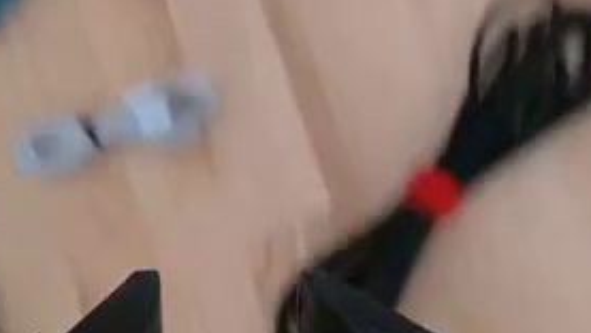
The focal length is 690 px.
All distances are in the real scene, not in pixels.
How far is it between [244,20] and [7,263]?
183mm

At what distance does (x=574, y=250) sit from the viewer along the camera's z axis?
306 millimetres

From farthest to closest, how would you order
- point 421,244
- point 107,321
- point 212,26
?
1. point 212,26
2. point 421,244
3. point 107,321

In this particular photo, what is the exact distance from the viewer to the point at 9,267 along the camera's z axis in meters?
0.36

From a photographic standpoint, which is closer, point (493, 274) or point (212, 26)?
point (493, 274)

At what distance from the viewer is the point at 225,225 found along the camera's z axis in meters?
0.34

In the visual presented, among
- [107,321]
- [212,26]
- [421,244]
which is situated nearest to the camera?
[107,321]

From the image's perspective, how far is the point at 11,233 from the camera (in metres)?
0.36

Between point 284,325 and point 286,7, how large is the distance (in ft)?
0.50

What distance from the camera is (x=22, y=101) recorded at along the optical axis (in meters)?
0.37

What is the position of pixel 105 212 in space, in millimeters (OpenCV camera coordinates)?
(-99, 24, 350)

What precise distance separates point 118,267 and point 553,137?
21.0 centimetres

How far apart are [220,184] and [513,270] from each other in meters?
0.14

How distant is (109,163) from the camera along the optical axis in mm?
352

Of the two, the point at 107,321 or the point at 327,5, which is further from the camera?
the point at 327,5

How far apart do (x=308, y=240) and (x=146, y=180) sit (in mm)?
88

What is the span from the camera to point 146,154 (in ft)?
1.14

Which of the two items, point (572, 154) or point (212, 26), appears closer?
point (572, 154)

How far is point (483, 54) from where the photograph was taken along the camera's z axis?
0.32 m

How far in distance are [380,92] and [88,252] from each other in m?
0.17

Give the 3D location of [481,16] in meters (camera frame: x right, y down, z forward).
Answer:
(0.079, -0.066, 0.322)

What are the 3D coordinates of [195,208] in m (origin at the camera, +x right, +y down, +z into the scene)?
(-0.051, 0.021, 0.341)

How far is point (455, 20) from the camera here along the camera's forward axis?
1.063 ft
